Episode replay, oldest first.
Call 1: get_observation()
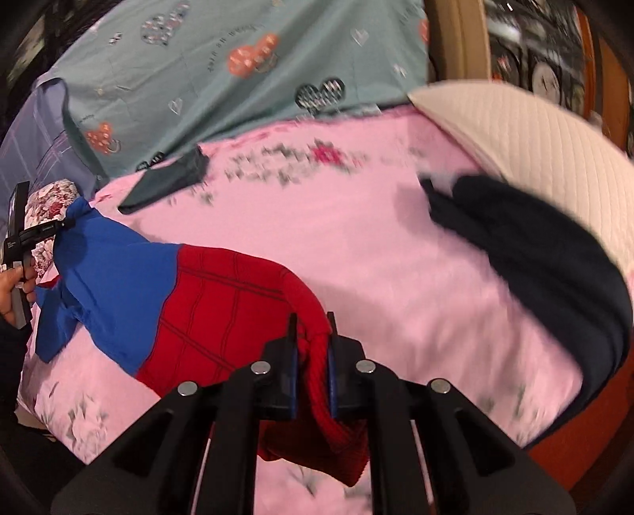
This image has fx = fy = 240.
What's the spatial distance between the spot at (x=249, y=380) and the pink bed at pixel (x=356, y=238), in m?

0.246

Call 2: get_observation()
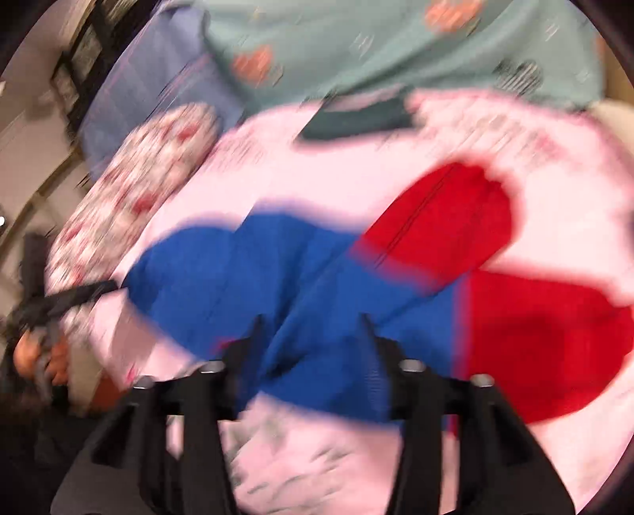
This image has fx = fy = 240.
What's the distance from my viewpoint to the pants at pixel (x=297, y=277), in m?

0.244

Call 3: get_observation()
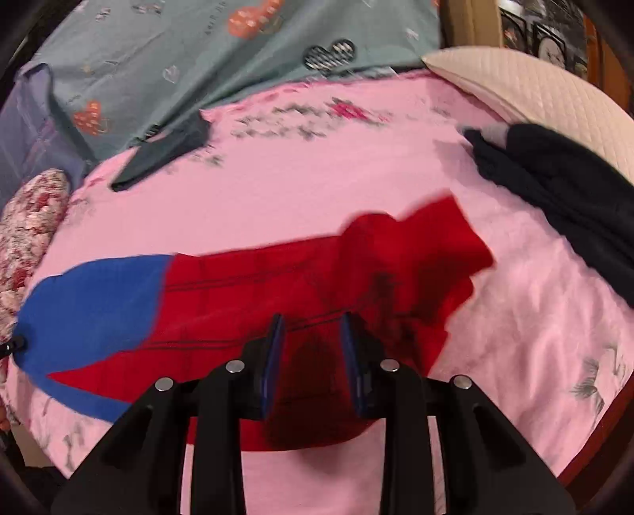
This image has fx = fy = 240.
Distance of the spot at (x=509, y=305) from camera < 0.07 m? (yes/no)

no

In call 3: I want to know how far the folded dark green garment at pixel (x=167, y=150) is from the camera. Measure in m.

0.387

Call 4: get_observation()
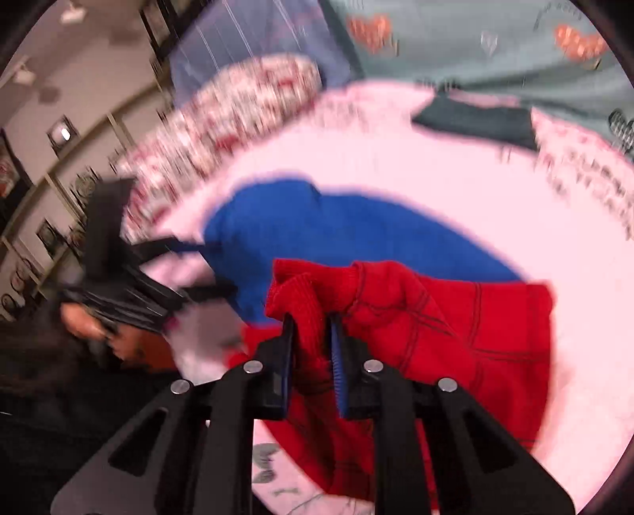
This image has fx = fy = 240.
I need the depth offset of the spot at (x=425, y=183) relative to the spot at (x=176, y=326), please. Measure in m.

0.043

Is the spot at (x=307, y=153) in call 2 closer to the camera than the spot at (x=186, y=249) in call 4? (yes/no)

no

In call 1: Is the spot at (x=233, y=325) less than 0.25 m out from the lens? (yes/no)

yes

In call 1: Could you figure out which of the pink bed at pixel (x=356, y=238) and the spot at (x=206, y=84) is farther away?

spot at (x=206, y=84)

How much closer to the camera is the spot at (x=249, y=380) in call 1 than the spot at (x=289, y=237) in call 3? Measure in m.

0.138

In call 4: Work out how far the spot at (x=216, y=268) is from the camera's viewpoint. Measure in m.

0.262

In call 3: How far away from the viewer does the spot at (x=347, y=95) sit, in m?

0.427

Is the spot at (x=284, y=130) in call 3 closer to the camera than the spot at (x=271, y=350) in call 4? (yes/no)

no

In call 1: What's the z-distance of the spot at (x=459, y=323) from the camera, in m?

0.187

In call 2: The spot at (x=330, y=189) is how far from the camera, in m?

0.373

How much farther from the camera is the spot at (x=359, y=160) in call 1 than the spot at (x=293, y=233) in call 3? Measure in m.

0.241

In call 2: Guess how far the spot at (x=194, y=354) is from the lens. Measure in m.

0.220

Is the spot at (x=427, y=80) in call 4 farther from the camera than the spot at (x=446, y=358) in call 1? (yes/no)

yes

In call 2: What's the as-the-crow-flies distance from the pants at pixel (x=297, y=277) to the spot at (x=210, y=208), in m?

0.322

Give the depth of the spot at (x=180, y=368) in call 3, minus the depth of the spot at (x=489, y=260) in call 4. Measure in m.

-0.056

